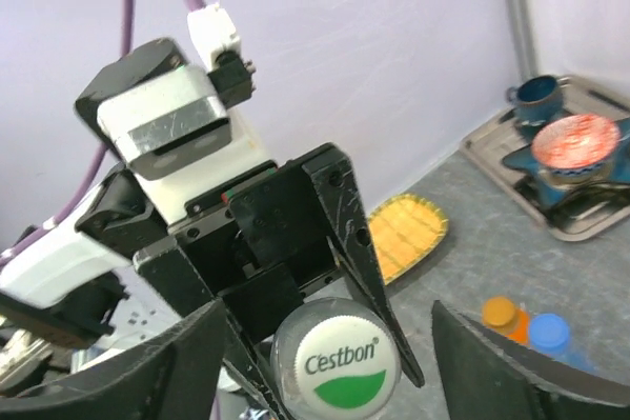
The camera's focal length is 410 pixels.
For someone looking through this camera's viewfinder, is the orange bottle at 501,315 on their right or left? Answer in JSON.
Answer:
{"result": "right"}
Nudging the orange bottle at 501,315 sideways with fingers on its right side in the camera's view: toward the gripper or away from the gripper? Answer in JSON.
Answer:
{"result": "toward the gripper"}
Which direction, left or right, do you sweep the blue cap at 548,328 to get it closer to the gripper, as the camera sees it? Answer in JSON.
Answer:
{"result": "left"}
